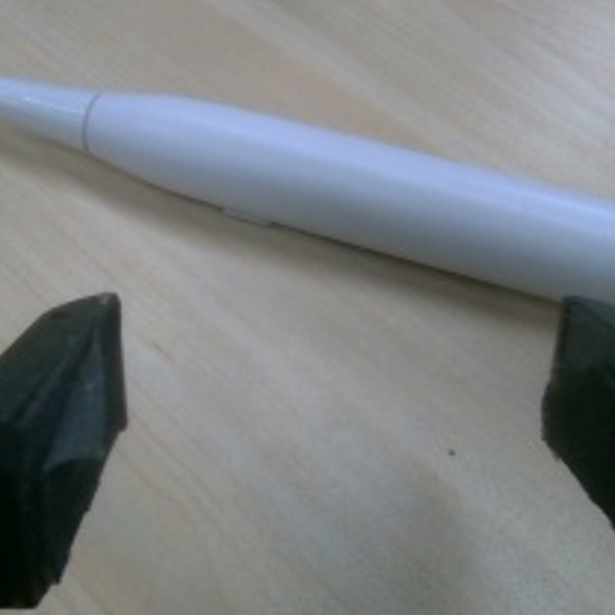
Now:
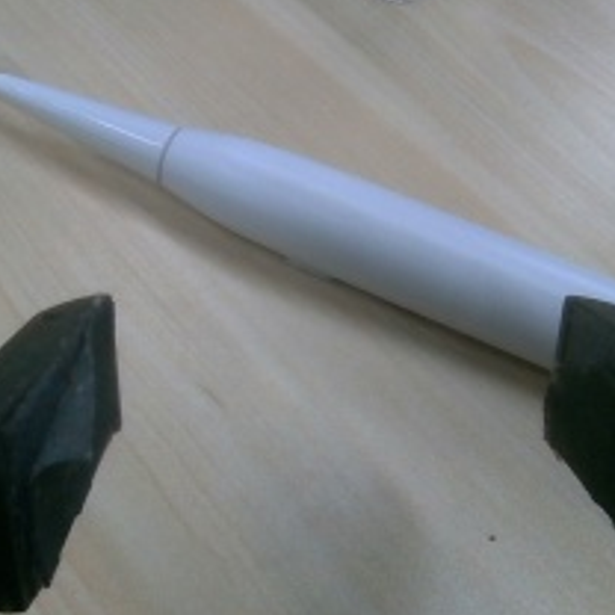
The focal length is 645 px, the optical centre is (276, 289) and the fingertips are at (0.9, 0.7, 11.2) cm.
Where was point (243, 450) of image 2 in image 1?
[195, 398]
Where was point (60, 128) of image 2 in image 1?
out of view
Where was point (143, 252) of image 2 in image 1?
[79, 221]
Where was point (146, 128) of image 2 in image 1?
[67, 98]
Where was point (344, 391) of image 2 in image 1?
[291, 329]
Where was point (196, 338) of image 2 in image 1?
[139, 297]
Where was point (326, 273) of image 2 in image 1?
[266, 219]
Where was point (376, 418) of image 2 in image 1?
[326, 351]
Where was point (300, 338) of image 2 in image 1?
[242, 284]
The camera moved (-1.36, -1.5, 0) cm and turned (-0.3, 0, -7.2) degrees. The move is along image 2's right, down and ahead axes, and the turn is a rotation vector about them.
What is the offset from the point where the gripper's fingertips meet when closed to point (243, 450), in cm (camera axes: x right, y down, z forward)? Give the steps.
Same point in image 1: (195, 398)
Lens distortion: small
Without the rotation = (195, 398) rotated by (0.3, 0, 7.2) degrees = (182, 384)
Shift in y = 384 − 450 = -66 px
Pixels from centre = 384 − 289 = 95 px
Depth = (focal length × move down − pixels from centre × move ahead) / shift = (645 × (-1.5) − 95 × 0) / (-66) = (-967.5 − 0) / (-66) = -967.5 / (-66) = 14.7 cm
Right of the camera = (x − centre x) × depth / focal length = (243 − 276) × 14.7 / 645 = -0.8 cm
Down from the camera = (y − centre y) × depth / focal length = (450 − 289) × 14.7 / 645 = 3.7 cm
From the fingertips = (right, down, depth) − fingertips = (-0.8, 3.7, 14.7) − (0.9, 0.7, 11.2) = (-1.7, 3.0, 3.5) cm
Between the fingers? no
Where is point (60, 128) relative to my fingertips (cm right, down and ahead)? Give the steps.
Same point in image 1: out of view, so can't triangulate
Depth by eye ≈ 16.9 cm
Right of the camera = (x − centre x) × depth / focal length = (60 − 276) × 16.9 / 645 = -5.7 cm
Down from the camera = (y − centre y) × depth / focal length = (128 − 289) × 16.9 / 645 = -4.2 cm
From the fingertips = (right, down, depth) − fingertips = (-5.7, -4.2, 16.9) − (0.9, 0.7, 11.2) = (-6.6, -4.9, 5.7) cm
Between the fingers? no
